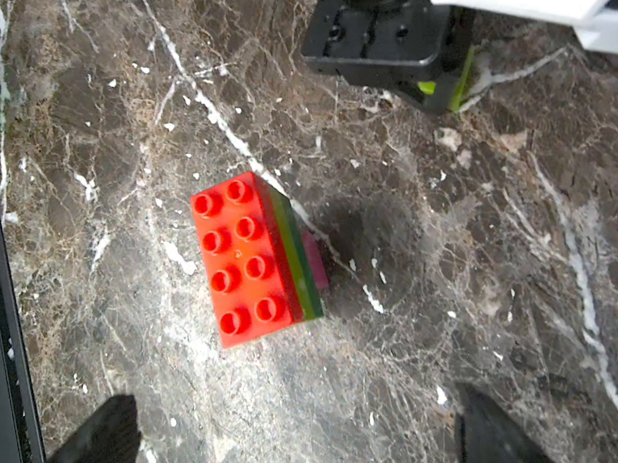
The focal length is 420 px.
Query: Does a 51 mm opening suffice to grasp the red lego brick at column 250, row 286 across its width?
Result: yes
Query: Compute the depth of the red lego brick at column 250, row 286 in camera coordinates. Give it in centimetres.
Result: 17.4 cm
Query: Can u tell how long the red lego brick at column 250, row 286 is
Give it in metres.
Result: 0.062 m
